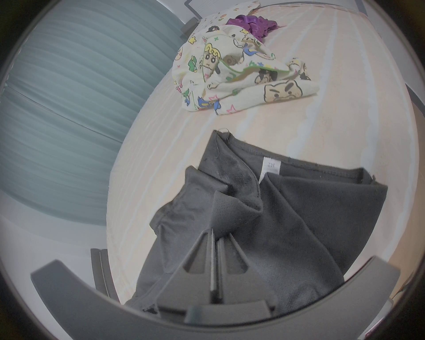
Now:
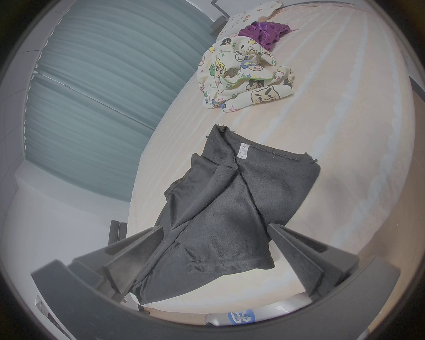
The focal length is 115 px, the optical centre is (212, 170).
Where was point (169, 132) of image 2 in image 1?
[140, 144]
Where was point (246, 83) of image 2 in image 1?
[256, 74]
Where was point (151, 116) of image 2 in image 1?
[118, 128]
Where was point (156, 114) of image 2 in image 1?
[123, 125]
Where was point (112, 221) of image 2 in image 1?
[91, 249]
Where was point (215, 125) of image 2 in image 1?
[215, 132]
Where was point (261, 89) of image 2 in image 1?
[278, 83]
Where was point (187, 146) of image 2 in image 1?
[167, 162]
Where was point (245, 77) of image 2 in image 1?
[256, 65]
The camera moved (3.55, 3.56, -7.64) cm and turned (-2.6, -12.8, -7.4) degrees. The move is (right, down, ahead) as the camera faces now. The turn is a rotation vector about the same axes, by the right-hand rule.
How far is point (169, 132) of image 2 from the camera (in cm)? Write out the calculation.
Same point in image 1: (140, 144)
Lens distortion: too large to triangulate
Depth by eye ≈ 57.4 cm
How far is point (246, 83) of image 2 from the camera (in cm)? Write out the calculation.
Same point in image 1: (256, 74)
Lens distortion: too large to triangulate
Depth by eye ≈ 17.1 cm
